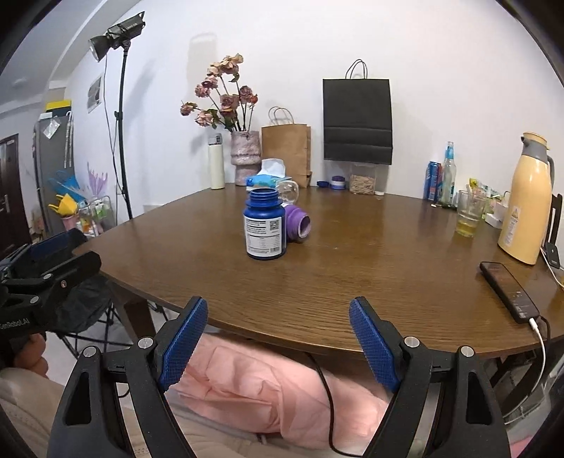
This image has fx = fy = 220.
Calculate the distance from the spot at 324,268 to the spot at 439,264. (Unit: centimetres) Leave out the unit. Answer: 20.9
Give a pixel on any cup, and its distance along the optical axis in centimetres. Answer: 288,190, 55.2 cm
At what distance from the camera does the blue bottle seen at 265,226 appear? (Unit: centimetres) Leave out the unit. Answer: 30.1
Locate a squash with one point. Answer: Not in view
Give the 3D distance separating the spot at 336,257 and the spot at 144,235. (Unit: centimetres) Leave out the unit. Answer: 40.9
